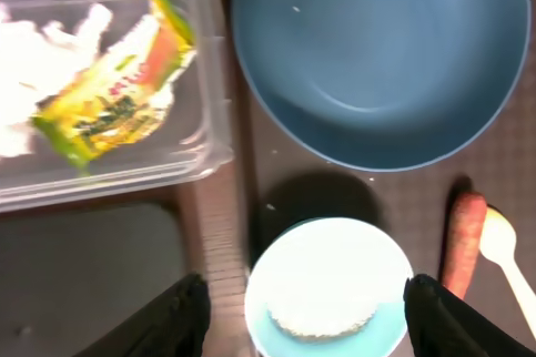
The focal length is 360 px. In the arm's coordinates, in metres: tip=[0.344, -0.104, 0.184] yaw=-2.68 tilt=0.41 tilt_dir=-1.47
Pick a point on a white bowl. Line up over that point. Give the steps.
White bowl: at (331, 288)
Going straight down, the gripper lands at: (267, 190)
Offset right in the image ≈ 0.049 m
Offset up in the image ≈ -0.077 m
Image right, in the arm's axes = (cos(yaw), sin(yaw)) = (cos(-2.68), sin(-2.68)) = (-0.895, -0.445)
Image up, in the arm's axes = (-sin(yaw), cos(yaw)) = (0.445, -0.895)
Move = offset right · image right + offset up · image up = 0.049 · (-0.895, -0.445) + (-0.077) · (0.445, -0.895) = (-0.078, 0.047) m
Goal = tip + move = (0.344, -0.104) + (-0.078, 0.047) = (0.266, -0.057) m
Length of the move = √((-0.078)² + 0.047²) = 0.091 m
Lined up before moving (within 0.02 m)? 0.091 ≥ 0.02, so no
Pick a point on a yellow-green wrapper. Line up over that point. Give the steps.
Yellow-green wrapper: at (114, 88)
Going straight down, the gripper lands at: (267, 190)
Offset right in the image ≈ -0.106 m
Offset up in the image ≈ 0.074 m
Image right, in the arm's axes = (cos(yaw), sin(yaw)) = (cos(-2.68), sin(-2.68)) = (-0.895, -0.445)
Image up, in the arm's axes = (-sin(yaw), cos(yaw)) = (0.445, -0.895)
Move = offset right · image right + offset up · image up = -0.106 · (-0.895, -0.445) + 0.074 · (0.445, -0.895) = (0.128, -0.019) m
Goal = tip + move = (0.344, -0.104) + (0.128, -0.019) = (0.472, -0.123) m
Length of the move = √(0.128² + (-0.019)²) = 0.129 m
Lined up before moving (within 0.02 m)? 0.129 ≥ 0.02, so no
